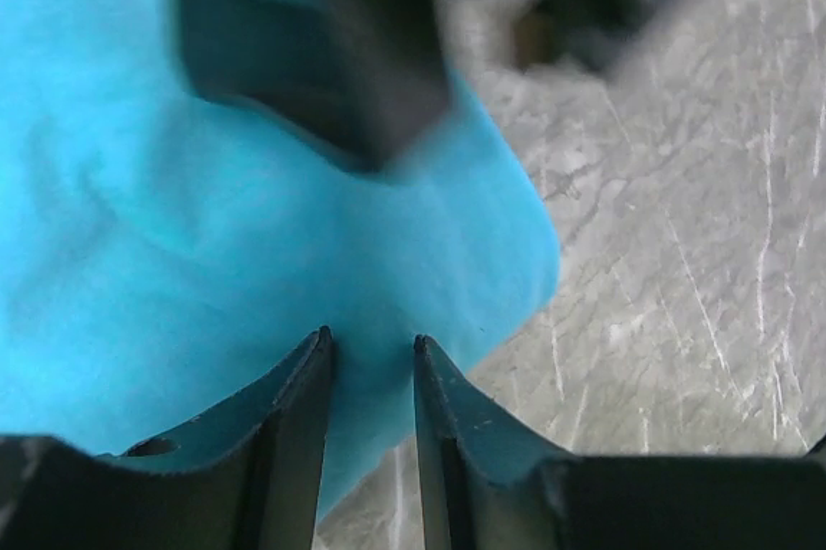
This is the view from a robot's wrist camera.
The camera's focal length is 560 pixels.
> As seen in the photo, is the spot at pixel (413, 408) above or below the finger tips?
below
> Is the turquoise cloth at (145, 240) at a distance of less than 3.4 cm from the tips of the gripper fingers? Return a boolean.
false
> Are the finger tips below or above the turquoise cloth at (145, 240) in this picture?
below
